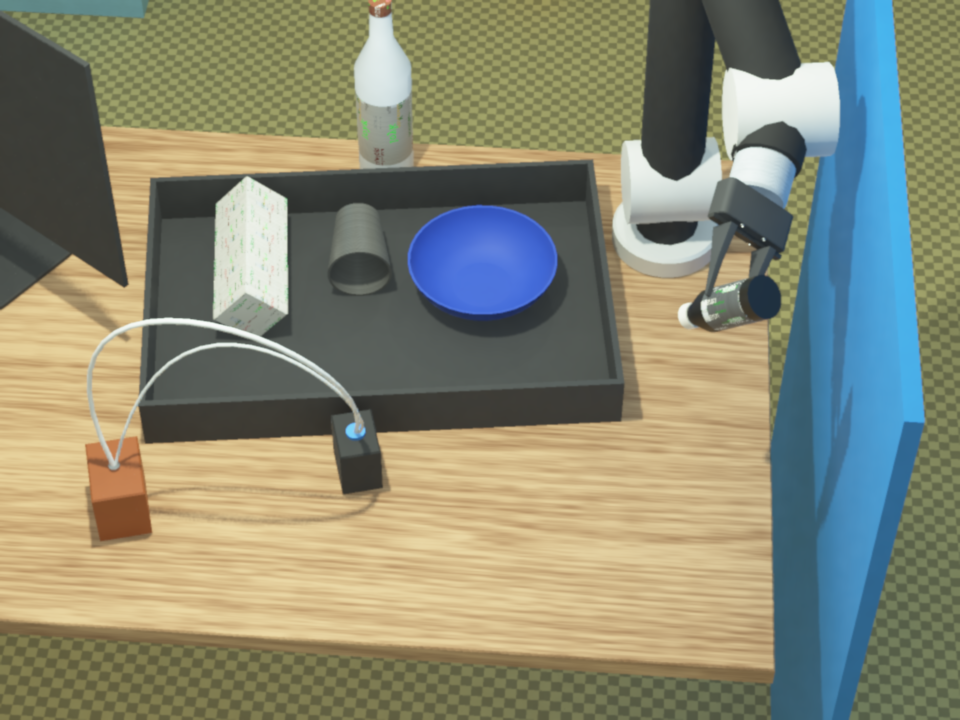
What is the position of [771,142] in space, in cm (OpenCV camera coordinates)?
(33.6, -25.0, 247.1)

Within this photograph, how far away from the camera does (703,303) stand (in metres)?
2.43

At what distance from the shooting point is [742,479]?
8.720 ft

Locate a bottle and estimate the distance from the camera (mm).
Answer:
(383,95), 2863 mm

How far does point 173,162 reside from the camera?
3021 mm

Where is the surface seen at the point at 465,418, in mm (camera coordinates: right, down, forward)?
(-18, 73, 2692)

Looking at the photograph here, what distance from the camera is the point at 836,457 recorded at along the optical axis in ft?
8.63

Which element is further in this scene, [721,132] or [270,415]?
[721,132]

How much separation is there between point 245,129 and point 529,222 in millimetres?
1348

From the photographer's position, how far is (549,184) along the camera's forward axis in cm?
294.1

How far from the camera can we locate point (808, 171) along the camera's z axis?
4.02m

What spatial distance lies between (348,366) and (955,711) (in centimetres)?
114.4

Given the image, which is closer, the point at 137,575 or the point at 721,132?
the point at 137,575

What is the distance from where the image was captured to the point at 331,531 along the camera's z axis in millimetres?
2604

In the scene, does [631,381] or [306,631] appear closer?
[306,631]

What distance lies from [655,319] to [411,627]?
57.6cm

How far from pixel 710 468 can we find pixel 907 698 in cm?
80.3

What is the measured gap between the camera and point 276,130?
13.420 ft
